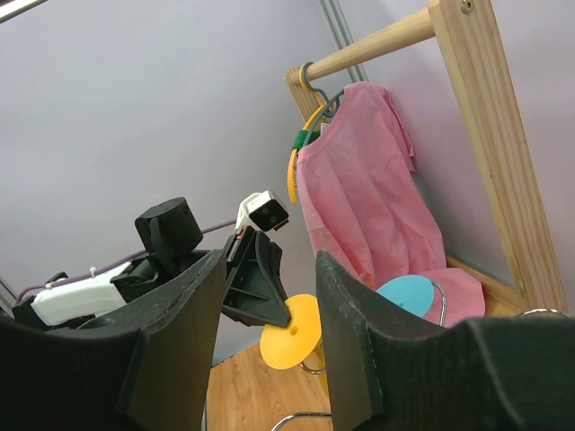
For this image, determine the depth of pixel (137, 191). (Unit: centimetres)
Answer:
Roughly 85.6 cm.
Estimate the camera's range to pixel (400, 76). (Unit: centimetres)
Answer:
Maybe 74.7 cm.
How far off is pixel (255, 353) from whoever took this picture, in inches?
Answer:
It's roughly 36.3 in from the lens.
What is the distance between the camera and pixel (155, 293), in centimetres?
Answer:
Close to 9.5 cm.
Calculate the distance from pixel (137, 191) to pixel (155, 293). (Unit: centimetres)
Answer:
Around 83.1 cm, point to point.
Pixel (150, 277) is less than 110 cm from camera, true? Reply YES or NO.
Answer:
YES
